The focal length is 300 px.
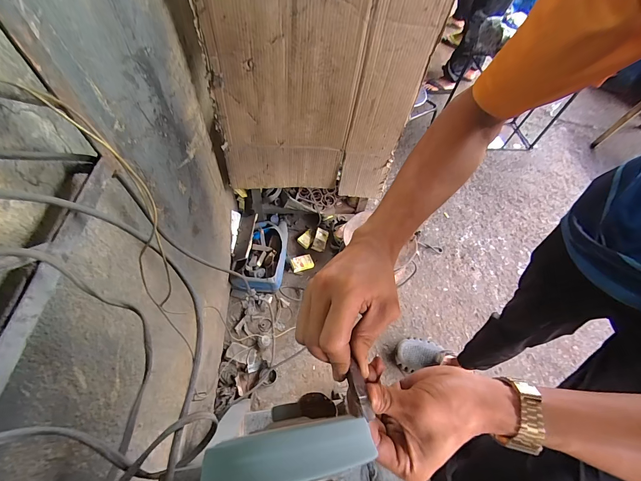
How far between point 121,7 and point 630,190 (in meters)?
0.813

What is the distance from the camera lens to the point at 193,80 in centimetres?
82.9

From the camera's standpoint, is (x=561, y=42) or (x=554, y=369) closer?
(x=561, y=42)

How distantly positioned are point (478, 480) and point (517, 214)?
63.35 inches

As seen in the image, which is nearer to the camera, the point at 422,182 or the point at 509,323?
the point at 422,182

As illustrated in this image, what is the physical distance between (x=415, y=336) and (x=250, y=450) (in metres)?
1.130

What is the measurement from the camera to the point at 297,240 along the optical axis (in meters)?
1.335

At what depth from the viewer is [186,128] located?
76.4 centimetres

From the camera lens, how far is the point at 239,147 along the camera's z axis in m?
0.959

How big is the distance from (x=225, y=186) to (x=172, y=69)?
491mm

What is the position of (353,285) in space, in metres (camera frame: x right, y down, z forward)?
(0.025, 0.034, 0.233)

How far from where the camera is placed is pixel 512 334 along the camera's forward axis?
0.667 metres

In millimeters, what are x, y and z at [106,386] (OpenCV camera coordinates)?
(-331, 227, 472)

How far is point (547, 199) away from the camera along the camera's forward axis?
5.388ft

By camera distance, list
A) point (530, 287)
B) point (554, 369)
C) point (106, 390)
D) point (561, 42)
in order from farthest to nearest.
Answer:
point (554, 369) > point (530, 287) > point (106, 390) > point (561, 42)

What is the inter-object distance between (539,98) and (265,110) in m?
0.702

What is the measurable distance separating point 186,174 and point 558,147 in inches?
84.56

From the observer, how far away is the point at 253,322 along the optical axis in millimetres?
1143

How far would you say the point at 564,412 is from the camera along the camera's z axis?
0.788 feet

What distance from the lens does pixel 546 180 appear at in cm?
173.2

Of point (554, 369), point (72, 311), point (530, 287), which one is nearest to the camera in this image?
point (72, 311)

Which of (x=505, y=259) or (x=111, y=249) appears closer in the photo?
(x=111, y=249)

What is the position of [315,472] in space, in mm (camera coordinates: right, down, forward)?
(-2, 118, 155)
